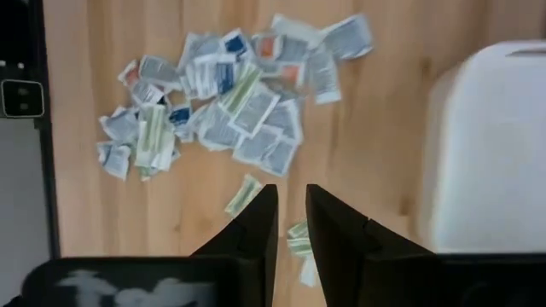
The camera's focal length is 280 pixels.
- measured depth of the surface at x=383, y=20: 275mm
- point-to-point distance the surface at x=310, y=71–the surface at x=142, y=13: 207mm
- more distant: the surface at x=310, y=71 or the surface at x=16, y=112: The surface at x=16, y=112
